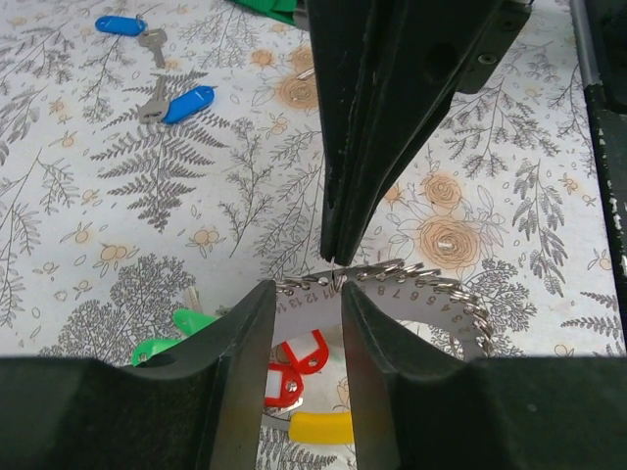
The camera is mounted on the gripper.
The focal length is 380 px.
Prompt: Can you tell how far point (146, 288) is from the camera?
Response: Around 235 mm

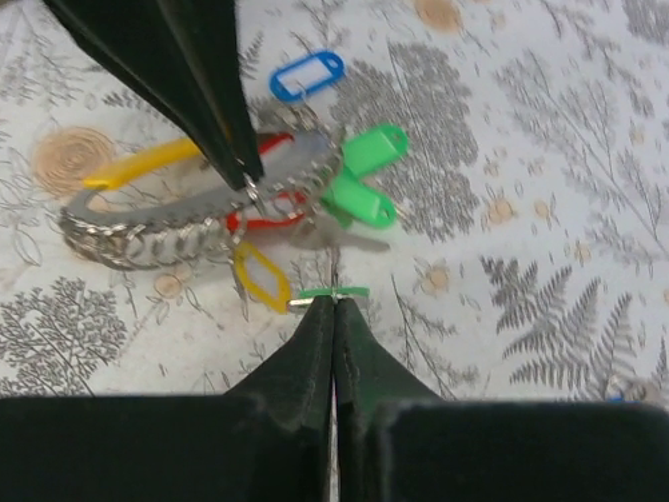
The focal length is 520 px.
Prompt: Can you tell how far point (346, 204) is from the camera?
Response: Around 269 mm

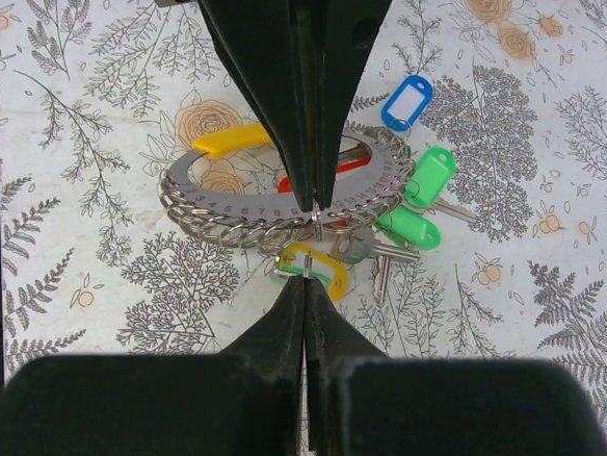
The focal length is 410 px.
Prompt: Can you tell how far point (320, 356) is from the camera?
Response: Around 79 mm

